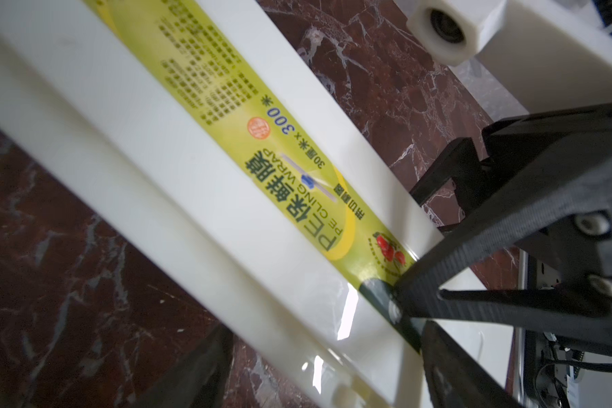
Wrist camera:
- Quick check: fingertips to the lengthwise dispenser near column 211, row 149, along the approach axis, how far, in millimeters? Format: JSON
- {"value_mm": 11}
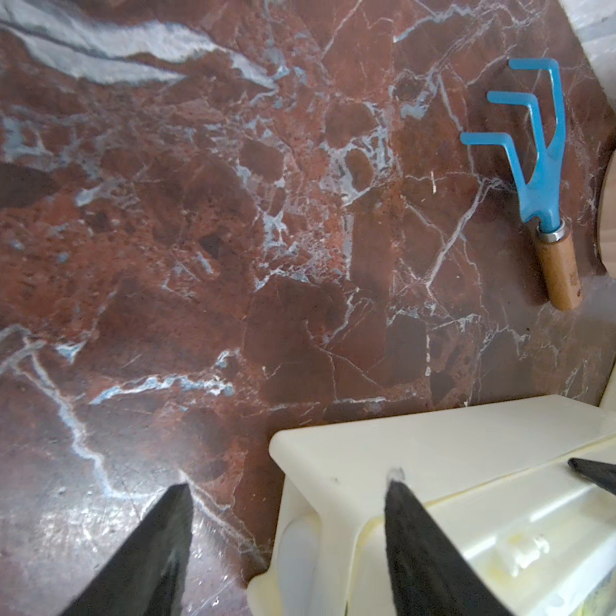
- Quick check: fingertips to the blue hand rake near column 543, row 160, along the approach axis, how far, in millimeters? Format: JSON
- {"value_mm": 179}
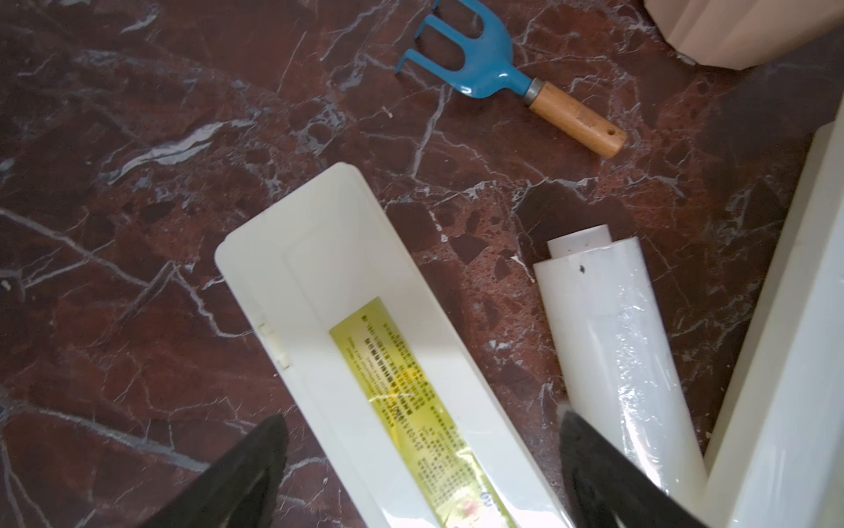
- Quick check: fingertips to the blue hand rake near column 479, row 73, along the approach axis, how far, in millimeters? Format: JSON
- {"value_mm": 215}
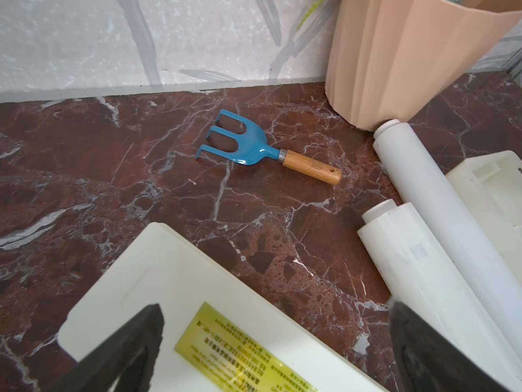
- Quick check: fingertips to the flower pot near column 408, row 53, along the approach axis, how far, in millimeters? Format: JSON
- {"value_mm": 224}
